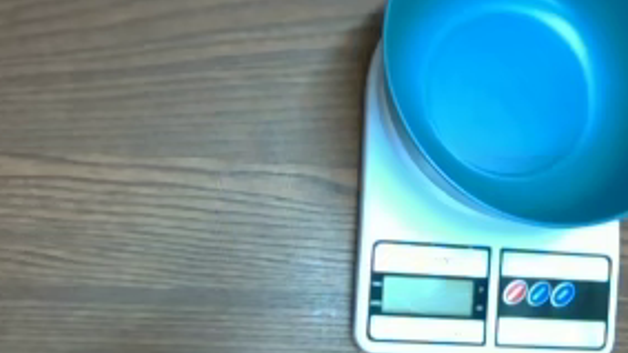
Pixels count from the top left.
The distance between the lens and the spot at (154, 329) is 39.0 centimeters.
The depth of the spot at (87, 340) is 38.5 centimeters.
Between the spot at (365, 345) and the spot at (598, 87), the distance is 19.6 centimeters.
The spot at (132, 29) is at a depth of 42.5 centimeters.
